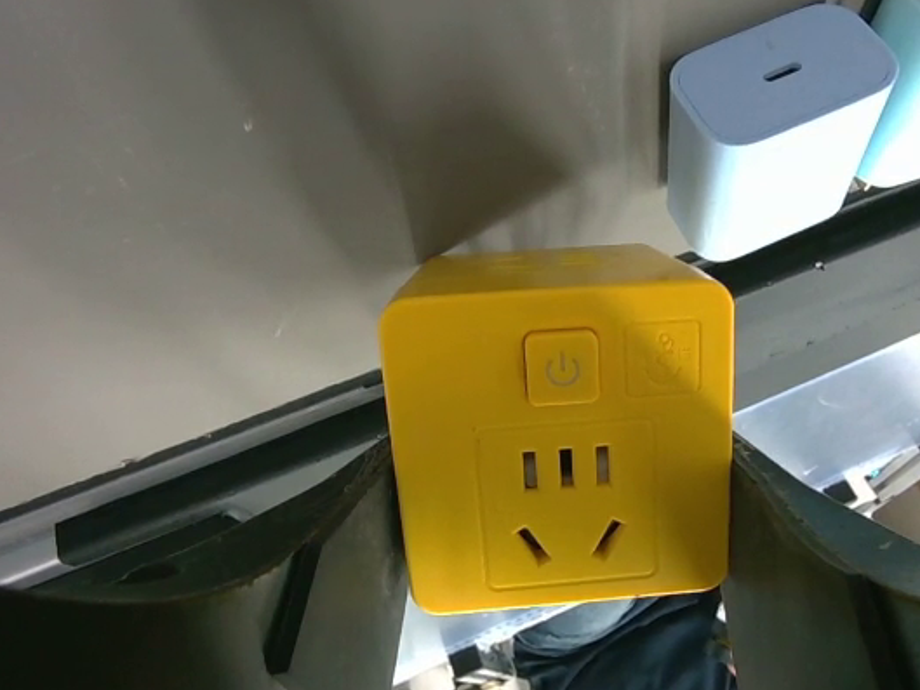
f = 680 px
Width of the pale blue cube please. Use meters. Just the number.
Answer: 0.049
